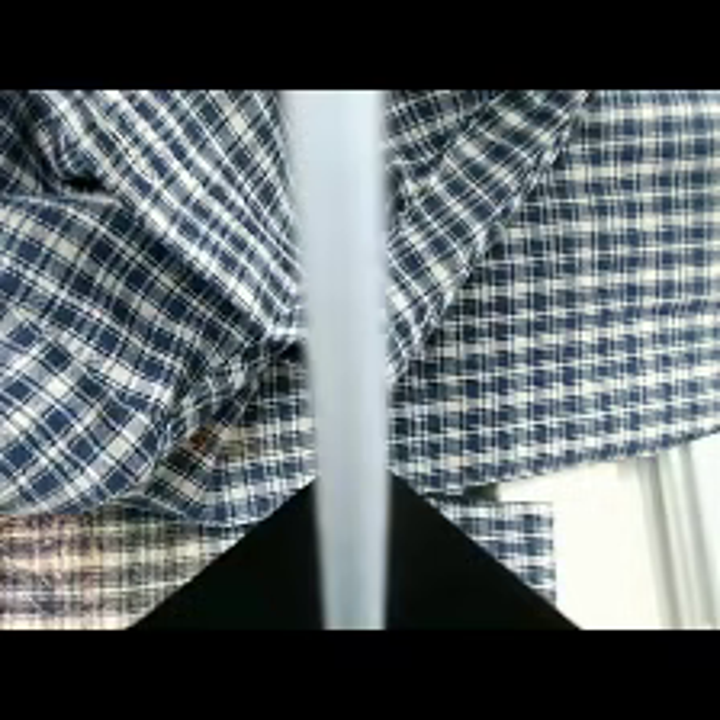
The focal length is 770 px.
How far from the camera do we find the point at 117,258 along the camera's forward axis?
21.0 centimetres

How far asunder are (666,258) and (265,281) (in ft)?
0.528

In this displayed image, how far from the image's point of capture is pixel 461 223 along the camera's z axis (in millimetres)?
245

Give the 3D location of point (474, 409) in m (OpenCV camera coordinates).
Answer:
(0.052, 0.014, 0.292)

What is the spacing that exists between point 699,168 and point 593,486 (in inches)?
5.19

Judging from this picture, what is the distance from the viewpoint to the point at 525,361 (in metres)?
0.292

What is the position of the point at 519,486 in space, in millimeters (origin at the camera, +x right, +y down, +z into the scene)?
(73, 45, 306)

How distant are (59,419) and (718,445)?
25.5 centimetres

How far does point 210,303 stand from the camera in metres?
0.225

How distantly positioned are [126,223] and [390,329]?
0.259 ft

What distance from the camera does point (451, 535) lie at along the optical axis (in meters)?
0.085

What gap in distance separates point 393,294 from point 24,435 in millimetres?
106

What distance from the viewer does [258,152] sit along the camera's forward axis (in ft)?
0.809

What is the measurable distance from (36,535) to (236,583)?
0.195 m

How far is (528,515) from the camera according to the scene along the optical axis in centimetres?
30.2

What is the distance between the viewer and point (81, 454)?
189 mm

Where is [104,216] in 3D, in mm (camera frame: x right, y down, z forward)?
(-63, -42, 211)

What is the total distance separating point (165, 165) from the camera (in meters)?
0.228
